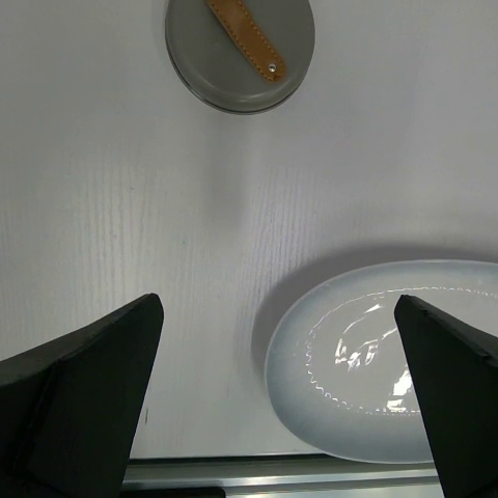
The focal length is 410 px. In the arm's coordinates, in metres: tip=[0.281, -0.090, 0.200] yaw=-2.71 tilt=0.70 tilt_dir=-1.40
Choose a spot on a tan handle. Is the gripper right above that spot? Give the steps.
Tan handle: at (245, 30)
Where the gripper would land: (235, 232)
Offset right in the picture ≈ 0.005 m
Offset up in the picture ≈ 0.145 m
Picture right, in the arm's axes = (cos(yaw), sin(yaw)) = (cos(-2.71), sin(-2.71)) = (-0.908, -0.418)
Picture up, in the arm's axes = (-sin(yaw), cos(yaw)) = (0.418, -0.908)
Move = offset right * picture right + offset up * picture up = 0.005 * (-0.908, -0.418) + 0.145 * (0.418, -0.908) = (0.056, -0.134) m
New position = tip + move = (0.281, -0.090) + (0.056, -0.134) = (0.337, -0.224) m
Length of the move = sqrt(0.056^2 + (-0.134)^2) = 0.145 m
Lined up (within 0.02 m)? 0.145 >= 0.02, so no
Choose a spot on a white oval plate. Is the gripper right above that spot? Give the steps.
White oval plate: at (337, 376)
Where the gripper would land: (235, 232)
Offset right in the picture ≈ 0.089 m
Offset up in the picture ≈ -0.132 m
Picture right, in the arm's axes = (cos(yaw), sin(yaw)) = (cos(-2.71), sin(-2.71)) = (-0.908, -0.418)
Picture up, in the arm's axes = (-sin(yaw), cos(yaw)) = (0.418, -0.908)
Move = offset right * picture right + offset up * picture up = 0.089 * (-0.908, -0.418) + (-0.132) * (0.418, -0.908) = (-0.136, 0.083) m
New position = tip + move = (0.281, -0.090) + (-0.136, 0.083) = (0.145, -0.007) m
Length of the move = sqrt((-0.136)^2 + 0.083^2) = 0.159 m
Lined up (within 0.02 m)? 0.159 >= 0.02, so no
